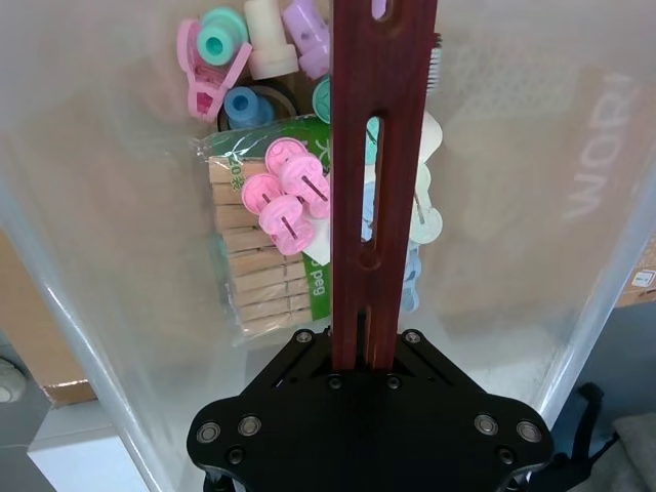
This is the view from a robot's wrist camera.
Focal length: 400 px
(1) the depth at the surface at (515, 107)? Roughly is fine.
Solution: 11 inches.
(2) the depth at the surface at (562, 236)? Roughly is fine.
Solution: 14 inches.
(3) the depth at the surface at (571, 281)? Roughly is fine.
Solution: 15 inches.
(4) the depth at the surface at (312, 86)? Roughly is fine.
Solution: 9 inches.
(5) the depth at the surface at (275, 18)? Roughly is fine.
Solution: 8 inches.
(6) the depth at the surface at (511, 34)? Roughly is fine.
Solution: 10 inches.
